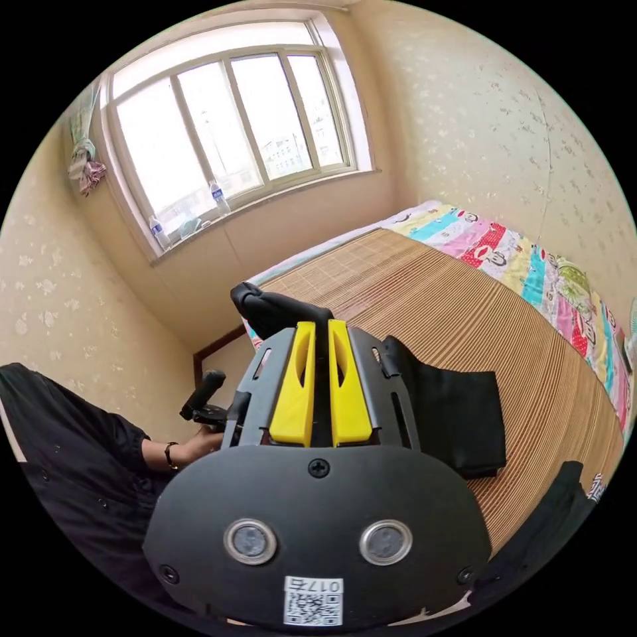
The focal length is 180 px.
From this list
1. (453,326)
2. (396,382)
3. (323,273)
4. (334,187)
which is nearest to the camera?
(396,382)

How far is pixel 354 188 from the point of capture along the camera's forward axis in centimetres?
120.6

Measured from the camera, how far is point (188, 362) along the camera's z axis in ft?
4.31

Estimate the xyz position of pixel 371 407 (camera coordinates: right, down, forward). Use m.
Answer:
(0.020, 0.032, 0.067)

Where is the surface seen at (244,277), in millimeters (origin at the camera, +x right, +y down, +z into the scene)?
(-531, -339, 1233)

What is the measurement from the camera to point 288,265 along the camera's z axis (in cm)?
86.0

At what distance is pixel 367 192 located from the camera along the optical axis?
4.154 ft

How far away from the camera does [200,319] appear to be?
1270 millimetres

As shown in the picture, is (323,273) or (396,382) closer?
(396,382)

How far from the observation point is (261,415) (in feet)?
0.21

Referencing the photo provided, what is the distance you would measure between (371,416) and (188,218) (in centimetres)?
143.7

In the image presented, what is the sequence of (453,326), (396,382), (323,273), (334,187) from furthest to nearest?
(334,187)
(323,273)
(453,326)
(396,382)

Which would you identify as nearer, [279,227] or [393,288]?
[393,288]

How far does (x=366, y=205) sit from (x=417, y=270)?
1.03m

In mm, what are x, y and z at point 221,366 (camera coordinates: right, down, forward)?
(-822, 345, 1412)

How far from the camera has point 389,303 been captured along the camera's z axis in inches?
22.62

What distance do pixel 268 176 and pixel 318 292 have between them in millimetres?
1054

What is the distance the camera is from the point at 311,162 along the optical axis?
1.12 m

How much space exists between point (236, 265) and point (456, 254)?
1.29m

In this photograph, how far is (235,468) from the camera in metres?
0.04

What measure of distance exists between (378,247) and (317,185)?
2.416 feet

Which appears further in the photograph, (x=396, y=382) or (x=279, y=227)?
(x=279, y=227)

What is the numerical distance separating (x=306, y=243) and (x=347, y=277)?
75.1cm
